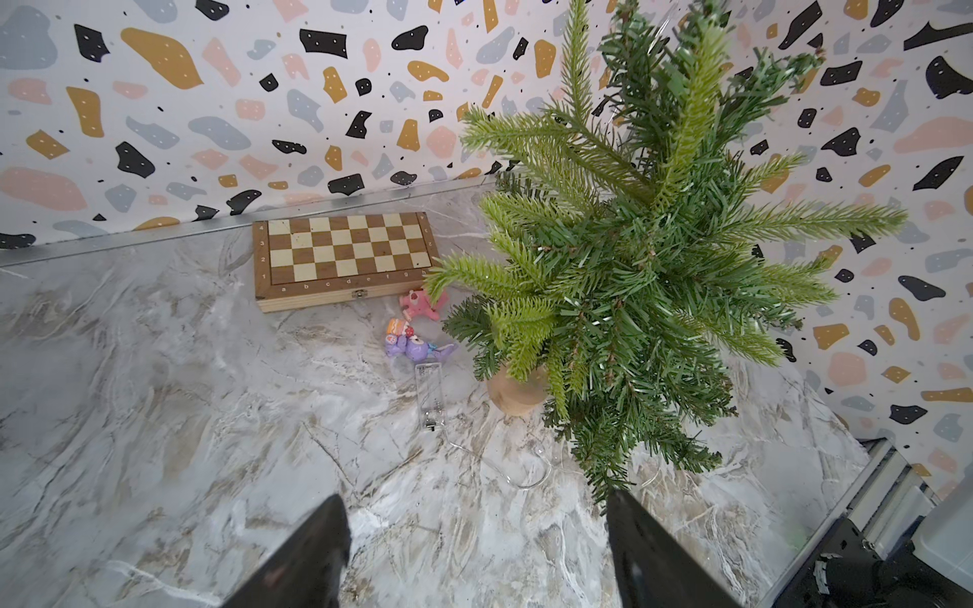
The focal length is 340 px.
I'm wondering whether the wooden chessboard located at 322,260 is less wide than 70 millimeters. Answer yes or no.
no
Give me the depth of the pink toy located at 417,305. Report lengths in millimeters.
approx. 472 millimeters
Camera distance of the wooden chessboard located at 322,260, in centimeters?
approx. 45.4 centimeters
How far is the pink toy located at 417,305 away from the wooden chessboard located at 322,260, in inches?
approx. 5.4 inches
